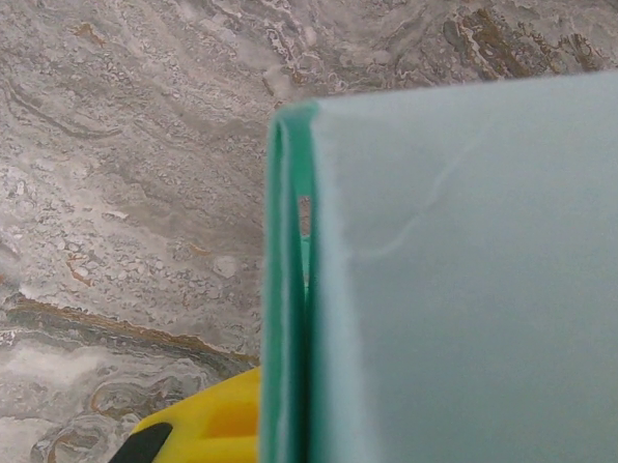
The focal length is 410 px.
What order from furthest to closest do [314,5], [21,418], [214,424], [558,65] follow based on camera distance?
[558,65]
[314,5]
[21,418]
[214,424]

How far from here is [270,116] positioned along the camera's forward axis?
203 millimetres

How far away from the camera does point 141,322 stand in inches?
7.03

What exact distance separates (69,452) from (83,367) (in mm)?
34

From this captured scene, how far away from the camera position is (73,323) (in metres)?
0.173

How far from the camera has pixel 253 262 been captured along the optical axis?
192 mm

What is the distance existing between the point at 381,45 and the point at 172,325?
0.590ft

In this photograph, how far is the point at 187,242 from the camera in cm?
18.7

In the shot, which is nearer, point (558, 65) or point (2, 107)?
point (2, 107)

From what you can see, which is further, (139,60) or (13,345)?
(139,60)

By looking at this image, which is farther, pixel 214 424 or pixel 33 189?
pixel 33 189

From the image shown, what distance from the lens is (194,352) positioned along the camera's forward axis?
0.596ft

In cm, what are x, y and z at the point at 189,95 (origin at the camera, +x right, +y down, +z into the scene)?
(-5.8, -6.6, 19.5)

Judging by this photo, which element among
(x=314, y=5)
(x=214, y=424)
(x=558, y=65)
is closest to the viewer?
(x=214, y=424)

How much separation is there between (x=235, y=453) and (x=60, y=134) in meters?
0.176

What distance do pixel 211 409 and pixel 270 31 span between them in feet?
0.632

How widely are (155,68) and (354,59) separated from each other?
102 mm

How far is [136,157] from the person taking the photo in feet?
0.612

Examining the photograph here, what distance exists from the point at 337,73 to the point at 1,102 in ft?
0.517

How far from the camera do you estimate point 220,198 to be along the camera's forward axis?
0.192 meters

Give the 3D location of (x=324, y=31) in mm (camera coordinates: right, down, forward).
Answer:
(8, -106, 214)

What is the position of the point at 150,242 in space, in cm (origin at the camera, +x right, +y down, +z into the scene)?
(-7.2, 0.5, 18.3)

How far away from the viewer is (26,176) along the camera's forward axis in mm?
176
